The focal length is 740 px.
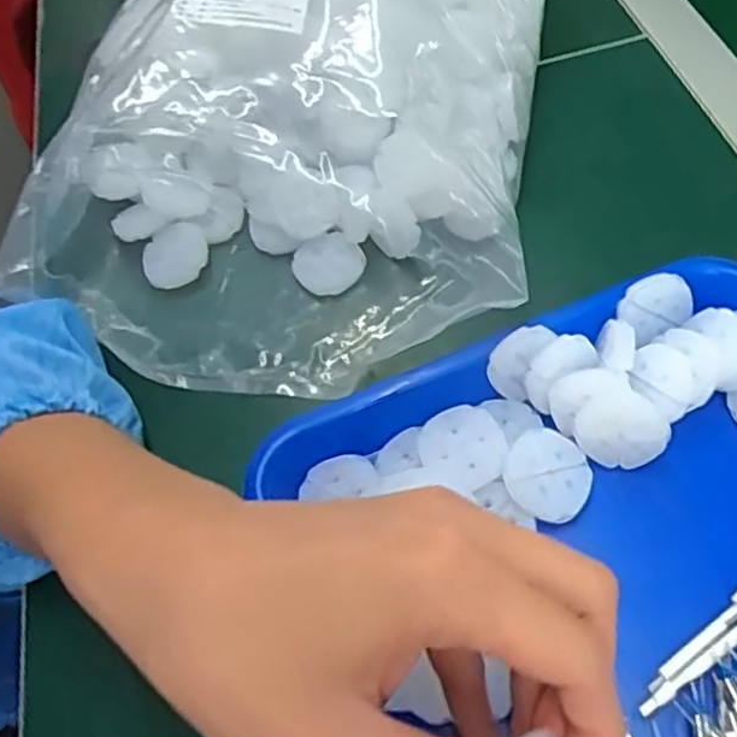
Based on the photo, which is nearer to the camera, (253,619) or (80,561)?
(253,619)

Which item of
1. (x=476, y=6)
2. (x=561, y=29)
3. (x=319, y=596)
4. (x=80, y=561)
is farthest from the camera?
(x=561, y=29)

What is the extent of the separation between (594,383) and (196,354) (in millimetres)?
196

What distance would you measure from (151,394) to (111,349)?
31 mm

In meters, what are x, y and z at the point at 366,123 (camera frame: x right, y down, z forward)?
(-0.001, -0.128, 0.379)

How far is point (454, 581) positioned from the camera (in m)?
0.19

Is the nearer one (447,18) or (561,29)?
(447,18)

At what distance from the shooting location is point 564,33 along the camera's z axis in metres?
0.44

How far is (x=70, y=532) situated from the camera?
0.798 feet

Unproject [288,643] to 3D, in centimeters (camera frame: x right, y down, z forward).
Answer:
(-2.0, 6.9, 20.0)

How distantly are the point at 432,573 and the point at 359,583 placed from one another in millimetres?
20

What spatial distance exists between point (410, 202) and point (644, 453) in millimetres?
171

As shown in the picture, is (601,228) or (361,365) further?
(601,228)

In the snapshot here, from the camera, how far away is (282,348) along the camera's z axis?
37.7 cm

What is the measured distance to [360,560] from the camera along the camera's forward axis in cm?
20.0

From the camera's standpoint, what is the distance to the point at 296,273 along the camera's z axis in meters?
0.40

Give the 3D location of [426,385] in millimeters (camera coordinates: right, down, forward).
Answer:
(26, 7, 326)

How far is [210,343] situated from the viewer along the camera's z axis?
1.271ft

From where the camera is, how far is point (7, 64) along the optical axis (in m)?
1.41

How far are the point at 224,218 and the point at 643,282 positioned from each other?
229 millimetres

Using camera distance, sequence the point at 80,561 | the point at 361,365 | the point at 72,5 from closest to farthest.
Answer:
the point at 80,561 < the point at 361,365 < the point at 72,5

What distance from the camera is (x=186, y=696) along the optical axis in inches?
8.34

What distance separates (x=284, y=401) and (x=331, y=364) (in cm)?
2.9
